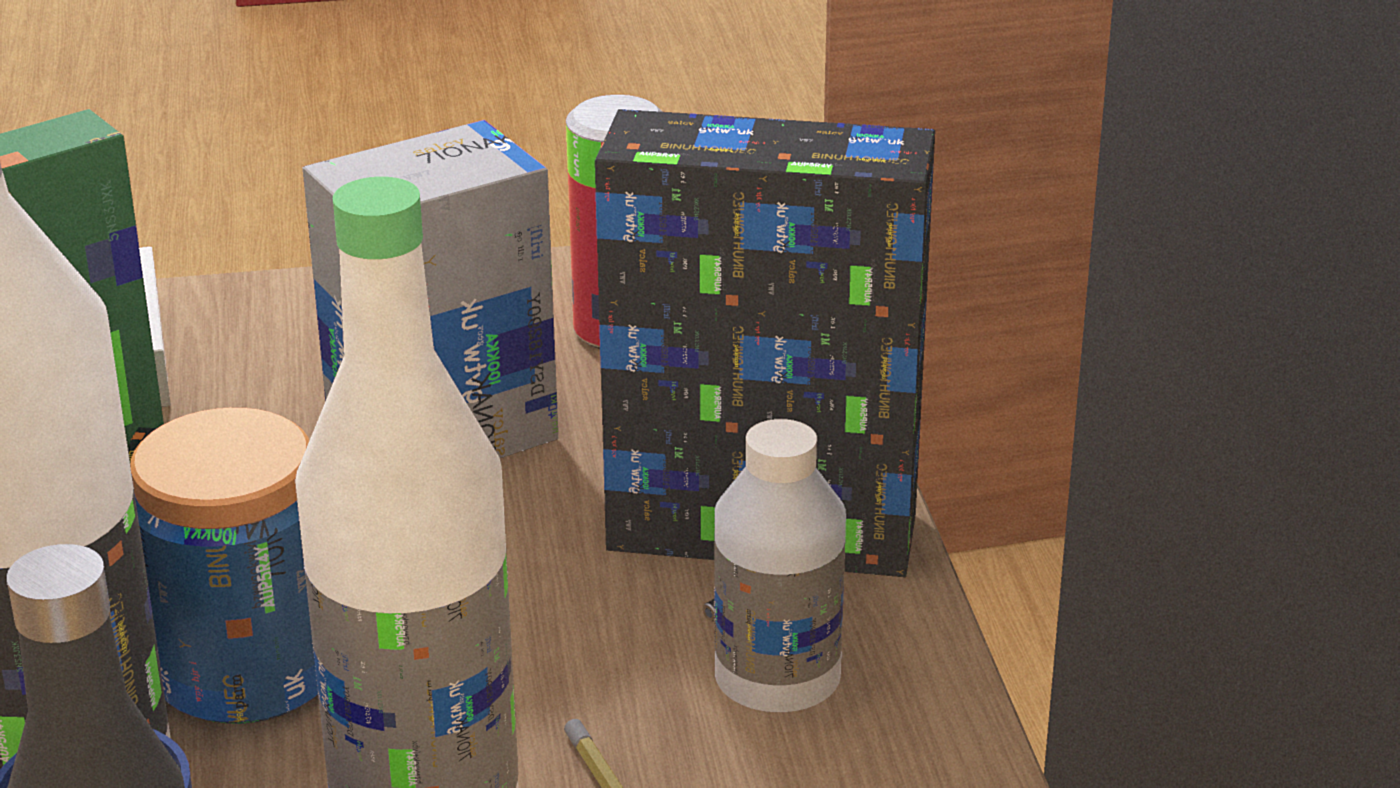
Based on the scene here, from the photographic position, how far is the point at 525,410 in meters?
1.254

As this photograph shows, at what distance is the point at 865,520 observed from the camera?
3.791 feet

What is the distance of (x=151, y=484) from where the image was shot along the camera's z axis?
3.363 feet

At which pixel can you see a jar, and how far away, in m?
(226, 563), 1.026 m

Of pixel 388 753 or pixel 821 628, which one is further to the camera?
pixel 821 628

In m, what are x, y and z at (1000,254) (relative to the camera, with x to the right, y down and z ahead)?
(0.314, -0.146, 2.568)

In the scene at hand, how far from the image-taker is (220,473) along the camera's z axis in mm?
1032

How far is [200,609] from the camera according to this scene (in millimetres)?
1039

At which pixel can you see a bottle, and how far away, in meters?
[403,533], 0.878 meters

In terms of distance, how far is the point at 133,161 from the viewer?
3.623 m

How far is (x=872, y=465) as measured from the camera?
113.9 centimetres

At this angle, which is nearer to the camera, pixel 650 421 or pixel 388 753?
pixel 388 753

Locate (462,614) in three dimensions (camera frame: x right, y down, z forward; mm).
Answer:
(-88, 81, 906)

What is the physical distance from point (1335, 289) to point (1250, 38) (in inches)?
6.04

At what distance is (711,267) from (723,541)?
128 millimetres

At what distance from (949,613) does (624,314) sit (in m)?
0.207

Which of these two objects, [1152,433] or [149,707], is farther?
[1152,433]

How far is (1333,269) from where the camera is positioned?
3.793 ft

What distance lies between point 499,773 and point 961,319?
1.692 metres
